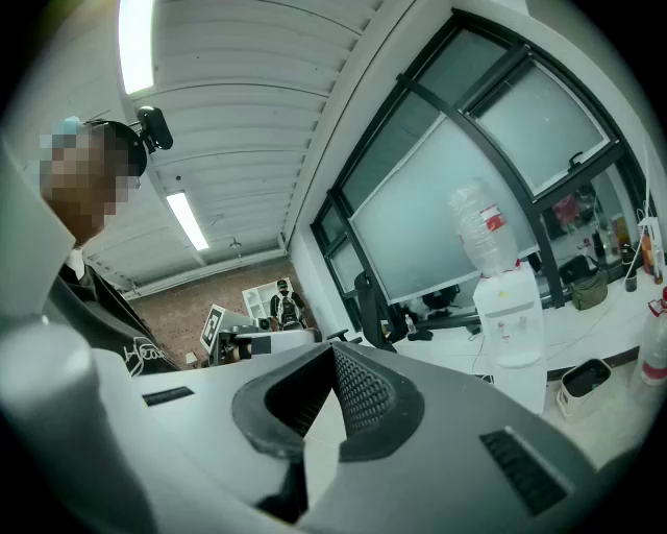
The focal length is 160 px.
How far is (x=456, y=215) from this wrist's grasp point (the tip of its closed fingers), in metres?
0.807

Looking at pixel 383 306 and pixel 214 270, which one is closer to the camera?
pixel 383 306

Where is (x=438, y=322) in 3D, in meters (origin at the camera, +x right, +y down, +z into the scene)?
(1.058, 0.595, 1.373)

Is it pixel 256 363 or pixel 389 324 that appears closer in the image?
pixel 256 363

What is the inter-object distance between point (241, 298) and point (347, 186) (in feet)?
9.359

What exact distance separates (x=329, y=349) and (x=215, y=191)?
93.33 inches

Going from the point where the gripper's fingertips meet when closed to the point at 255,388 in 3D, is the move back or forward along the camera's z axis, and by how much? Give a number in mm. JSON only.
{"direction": "back", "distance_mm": 53}

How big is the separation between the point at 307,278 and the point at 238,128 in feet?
8.612

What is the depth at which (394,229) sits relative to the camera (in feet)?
5.258

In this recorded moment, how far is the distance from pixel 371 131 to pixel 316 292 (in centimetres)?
263.7

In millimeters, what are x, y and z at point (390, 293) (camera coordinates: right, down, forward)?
(702, 366, 1877)

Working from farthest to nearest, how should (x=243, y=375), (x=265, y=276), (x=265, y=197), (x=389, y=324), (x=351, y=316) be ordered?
(x=265, y=276)
(x=351, y=316)
(x=265, y=197)
(x=389, y=324)
(x=243, y=375)

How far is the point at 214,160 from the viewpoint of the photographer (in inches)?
49.98

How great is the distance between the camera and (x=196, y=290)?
262.2 cm

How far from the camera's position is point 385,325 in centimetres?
193.2

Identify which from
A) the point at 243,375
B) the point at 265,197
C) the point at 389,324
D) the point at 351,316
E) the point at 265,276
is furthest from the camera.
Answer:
the point at 265,276

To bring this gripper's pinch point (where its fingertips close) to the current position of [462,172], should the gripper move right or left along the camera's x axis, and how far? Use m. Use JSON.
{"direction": "right", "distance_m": 0.988}

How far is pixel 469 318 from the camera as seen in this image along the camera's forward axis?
3.520 ft

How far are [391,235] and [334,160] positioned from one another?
1.166 metres

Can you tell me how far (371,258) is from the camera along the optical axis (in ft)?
6.550

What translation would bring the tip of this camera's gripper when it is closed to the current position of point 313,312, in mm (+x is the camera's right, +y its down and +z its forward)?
(-444, 1005, 3250)

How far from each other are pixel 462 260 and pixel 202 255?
3.962 metres

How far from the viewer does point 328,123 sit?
53.40 inches

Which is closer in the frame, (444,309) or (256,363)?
(256,363)

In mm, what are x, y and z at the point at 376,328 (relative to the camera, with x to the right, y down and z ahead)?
(333, 495, 1149)

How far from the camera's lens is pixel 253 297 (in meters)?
2.851

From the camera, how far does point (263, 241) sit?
10.893 ft
